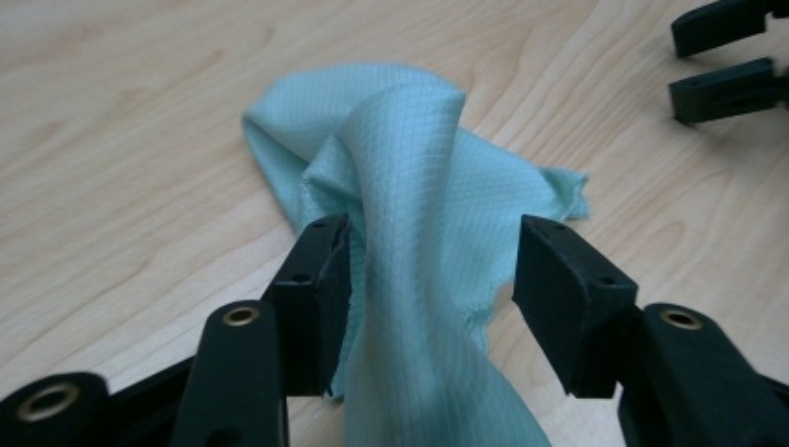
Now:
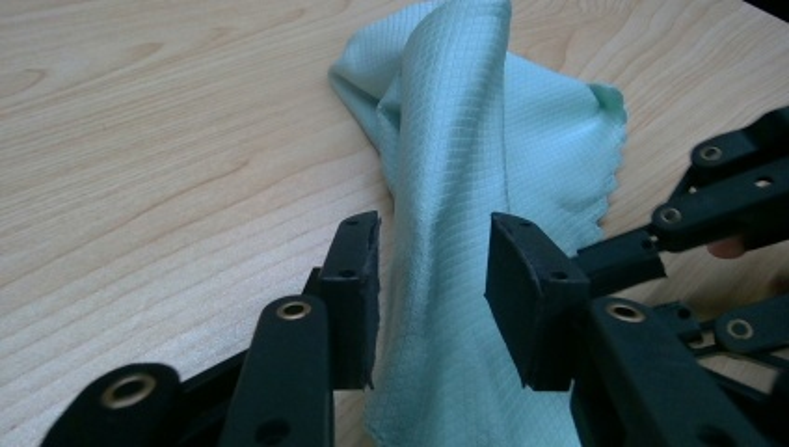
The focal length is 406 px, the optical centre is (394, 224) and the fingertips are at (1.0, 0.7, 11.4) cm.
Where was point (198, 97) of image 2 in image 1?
[99, 185]
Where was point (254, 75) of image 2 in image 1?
[161, 146]
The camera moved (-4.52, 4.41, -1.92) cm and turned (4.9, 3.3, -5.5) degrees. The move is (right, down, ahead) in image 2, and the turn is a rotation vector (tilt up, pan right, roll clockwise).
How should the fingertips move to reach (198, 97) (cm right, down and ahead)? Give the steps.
In image 1: (99, 185)
Lens distortion: small
Corrected for the turn = (99, 185) rotated by (-4.9, -3.3, 5.5) degrees = (68, 189)
Shift in x = 68 - 198 = -130 px
Pixels from centre = 68 - 394 = -326 px
Depth = (focal length * move right - pixels from centre * move ahead) / shift = (406 * (-4.52) - (-326) * (-1.92)) / (-130) = (-1835.12 - 625.92) / (-130) = -2461.04 / (-130) = 18.9 cm
Right of the camera = (x - centre x) * depth / focal length = (198 - 394) * 18.9 / 406 = -9.1 cm
Down from the camera = (y - centre y) * depth / focal length = (97 - 224) * 18.9 / 406 = -5.9 cm
From the fingertips = (right, down, depth) - fingertips = (-9.1, -5.9, 18.9) - (1.0, 0.7, 11.4) = (-10.1, -6.6, 7.5) cm
If I closed now, would that point be between the fingertips? no
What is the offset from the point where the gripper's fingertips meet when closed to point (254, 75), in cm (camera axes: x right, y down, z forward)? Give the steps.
In image 1: (161, 146)
Lens distortion: small
Corrected for the turn = (161, 146) rotated by (-4.9, -3.3, 5.5) degrees = (140, 156)
Shift in x = 140 - 254 = -114 px
Pixels from centre = 140 - 394 = -254 px
Depth = (focal length * move right - pixels from centre * move ahead) / shift = (406 * (-4.52) - (-254) * (-1.92)) / (-114) = (-1835.12 - 487.68) / (-114) = -2322.8 / (-114) = 20.4 cm
Right of the camera = (x - centre x) * depth / focal length = (254 - 394) * 20.4 / 406 = -7.0 cm
Down from the camera = (y - centre y) * depth / focal length = (75 - 224) * 20.4 / 406 = -7.5 cm
From the fingertips = (right, down, depth) - fingertips = (-7.0, -7.5, 20.4) - (1.0, 0.7, 11.4) = (-8.0, -8.2, 9.0) cm
If I closed now, would that point be between the fingertips? no
